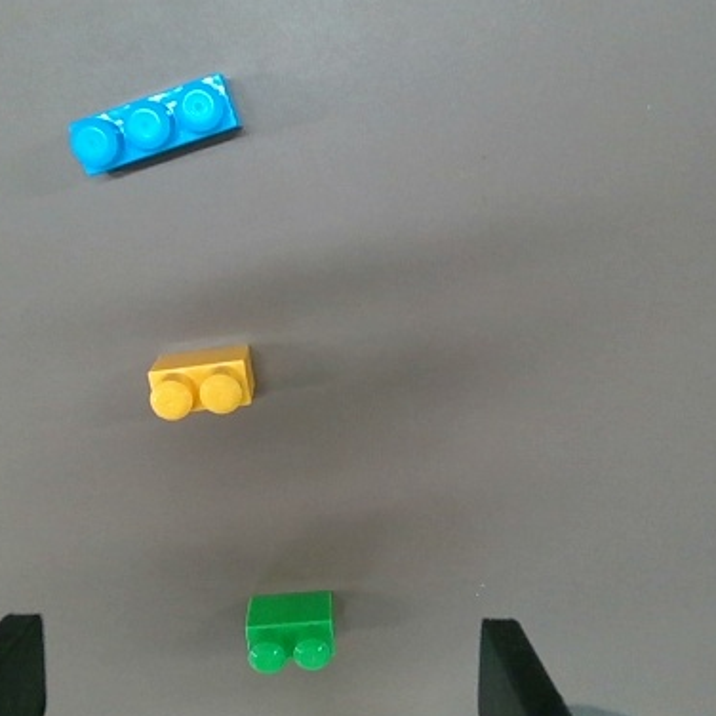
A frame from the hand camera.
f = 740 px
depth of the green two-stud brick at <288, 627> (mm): 531
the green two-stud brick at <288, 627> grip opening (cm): 6.3
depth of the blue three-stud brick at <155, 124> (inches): 16.4
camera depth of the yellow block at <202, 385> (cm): 46.4
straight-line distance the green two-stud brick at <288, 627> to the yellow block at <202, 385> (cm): 19.6
